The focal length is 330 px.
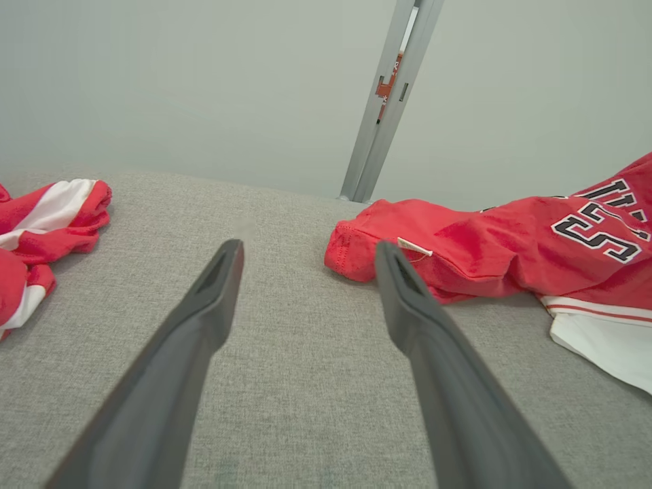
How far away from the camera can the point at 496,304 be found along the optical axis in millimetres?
317

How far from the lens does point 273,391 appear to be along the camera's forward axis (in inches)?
7.59

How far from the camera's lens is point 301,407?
0.191 m

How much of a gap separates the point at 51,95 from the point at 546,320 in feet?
2.732

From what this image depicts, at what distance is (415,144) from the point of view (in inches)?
28.20

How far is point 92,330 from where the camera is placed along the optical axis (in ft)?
0.626

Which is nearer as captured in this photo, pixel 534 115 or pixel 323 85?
pixel 323 85

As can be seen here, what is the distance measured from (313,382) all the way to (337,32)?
0.592 m

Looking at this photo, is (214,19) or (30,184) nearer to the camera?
(30,184)

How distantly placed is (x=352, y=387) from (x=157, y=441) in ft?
0.554

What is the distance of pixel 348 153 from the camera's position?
70.8cm

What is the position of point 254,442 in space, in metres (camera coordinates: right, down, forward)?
(-0.037, 0.102, 0.169)

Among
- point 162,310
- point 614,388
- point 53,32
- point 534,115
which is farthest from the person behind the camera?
point 534,115

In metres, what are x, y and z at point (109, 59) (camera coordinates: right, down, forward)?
(-0.386, -0.332, 0.544)

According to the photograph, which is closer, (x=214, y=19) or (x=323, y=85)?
(x=214, y=19)

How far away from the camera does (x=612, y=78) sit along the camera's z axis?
2.250 ft

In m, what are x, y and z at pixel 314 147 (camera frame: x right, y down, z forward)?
(-0.025, -0.203, 0.689)

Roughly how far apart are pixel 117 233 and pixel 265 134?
1.479 ft

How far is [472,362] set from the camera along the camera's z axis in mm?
69

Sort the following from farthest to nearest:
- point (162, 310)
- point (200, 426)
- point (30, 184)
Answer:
point (30, 184) > point (162, 310) > point (200, 426)

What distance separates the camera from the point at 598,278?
0.321 m

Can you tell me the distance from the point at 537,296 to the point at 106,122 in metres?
0.745

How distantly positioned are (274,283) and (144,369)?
7.95 inches
